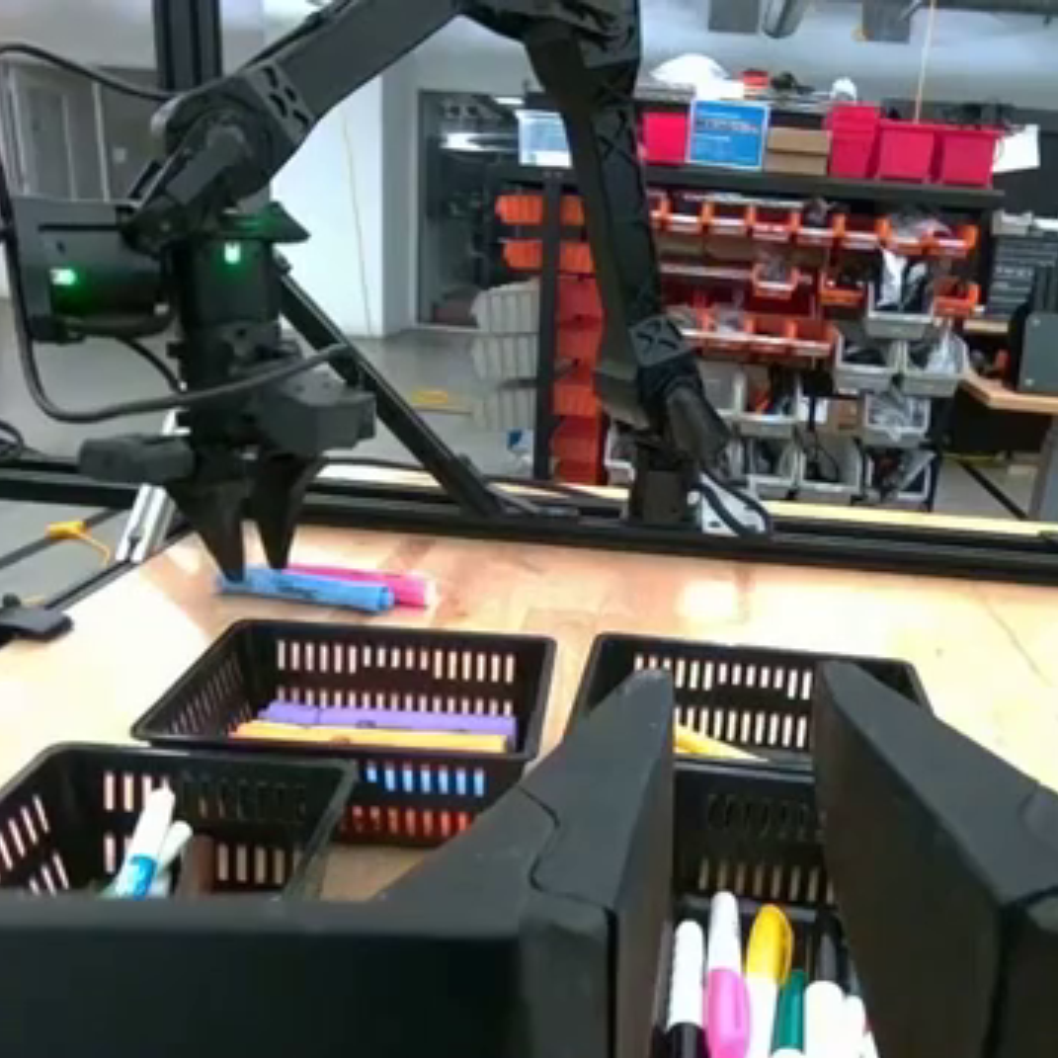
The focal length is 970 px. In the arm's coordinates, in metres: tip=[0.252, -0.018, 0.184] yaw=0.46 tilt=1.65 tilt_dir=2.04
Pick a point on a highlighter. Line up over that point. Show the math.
Highlighter: pixel (727, 997)
Where the gripper would land: below the image
Gap right in the image: about 0.029 m
Gap up in the image: about 0.151 m
Image right, in the arm's axes = (cos(yaw), sin(yaw)) = (cos(0.46), sin(0.46)) = (0.896, 0.444)
Image up, in the arm's axes = (-sin(yaw), cos(yaw)) = (-0.444, 0.896)
Move = gap right * image right + gap up * image up = 0.029 * (0.896, 0.444) + 0.151 * (-0.444, 0.896) = (-0.041, 0.148) m
New position = tip + move = (0.252, -0.018) + (-0.041, 0.148) = (0.211, 0.130) m
Distance to move = sqrt((-0.041)^2 + 0.148^2) = 0.154 m
Lined up before the move (within 0.02 m)? 0.154 >= 0.02, so no
